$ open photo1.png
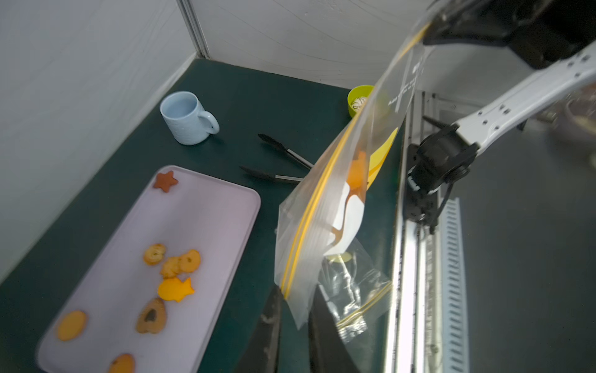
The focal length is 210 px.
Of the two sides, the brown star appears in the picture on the left.
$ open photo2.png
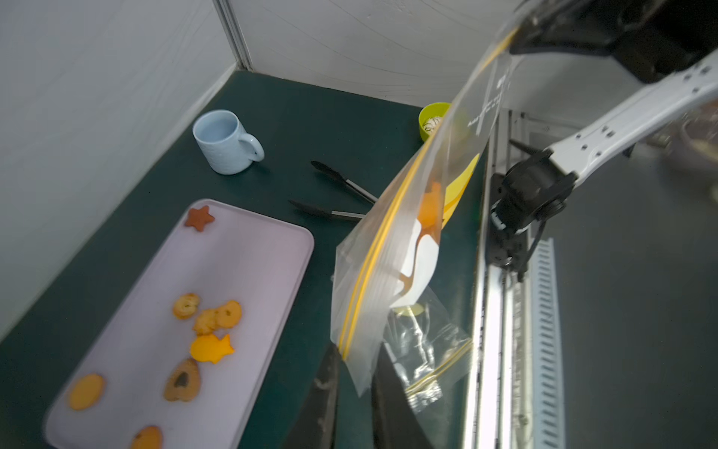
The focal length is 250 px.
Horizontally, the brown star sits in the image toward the left.
